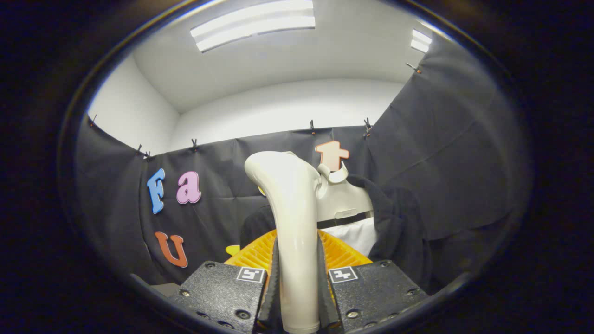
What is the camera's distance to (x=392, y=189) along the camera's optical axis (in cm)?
30.1

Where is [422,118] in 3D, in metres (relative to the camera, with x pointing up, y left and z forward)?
(0.242, -0.503, 0.426)

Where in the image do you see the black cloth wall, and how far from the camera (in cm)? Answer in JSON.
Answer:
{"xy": [209, 218], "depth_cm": 64.7}

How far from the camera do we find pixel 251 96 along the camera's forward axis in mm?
1232

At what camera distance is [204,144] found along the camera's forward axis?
800mm

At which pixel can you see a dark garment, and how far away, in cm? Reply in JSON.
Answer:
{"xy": [399, 222], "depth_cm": 22.6}

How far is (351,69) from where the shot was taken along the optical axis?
50.99 inches

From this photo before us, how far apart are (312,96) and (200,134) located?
1.097m

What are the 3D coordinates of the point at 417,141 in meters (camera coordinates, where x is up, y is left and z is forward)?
(0.139, -0.503, 0.486)

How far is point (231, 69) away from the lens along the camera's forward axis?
1086mm

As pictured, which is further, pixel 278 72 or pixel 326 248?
pixel 278 72

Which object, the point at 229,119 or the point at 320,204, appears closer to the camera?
the point at 320,204

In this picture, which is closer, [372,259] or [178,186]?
[372,259]

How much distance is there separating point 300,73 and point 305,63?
0.553 feet

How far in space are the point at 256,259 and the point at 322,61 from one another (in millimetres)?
1815

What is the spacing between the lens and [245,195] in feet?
2.355

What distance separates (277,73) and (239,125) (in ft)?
2.781

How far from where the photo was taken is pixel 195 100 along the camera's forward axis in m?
1.313

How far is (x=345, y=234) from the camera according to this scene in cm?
23.3

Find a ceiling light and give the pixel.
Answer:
(253, 25)
